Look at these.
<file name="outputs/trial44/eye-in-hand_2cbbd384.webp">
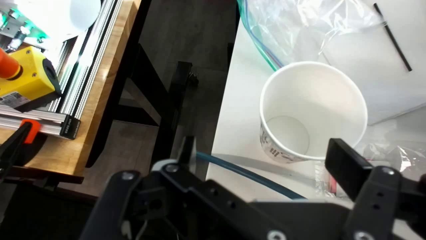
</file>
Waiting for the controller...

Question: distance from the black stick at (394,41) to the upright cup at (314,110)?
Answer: About 188 mm, straight-line.

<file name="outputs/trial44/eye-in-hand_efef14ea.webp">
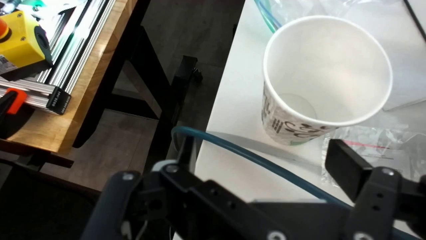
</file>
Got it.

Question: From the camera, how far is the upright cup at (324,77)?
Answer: Estimated at 235 mm.

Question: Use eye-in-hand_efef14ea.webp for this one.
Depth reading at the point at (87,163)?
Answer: The point at (87,163) sits about 1154 mm away.

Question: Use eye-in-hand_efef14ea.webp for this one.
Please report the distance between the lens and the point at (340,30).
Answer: Around 189 mm.

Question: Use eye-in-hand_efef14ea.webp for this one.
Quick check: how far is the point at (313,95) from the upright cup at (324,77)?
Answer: Best guess: 34 mm.

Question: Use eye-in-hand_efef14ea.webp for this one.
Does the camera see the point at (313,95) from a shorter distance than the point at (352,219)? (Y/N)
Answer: N

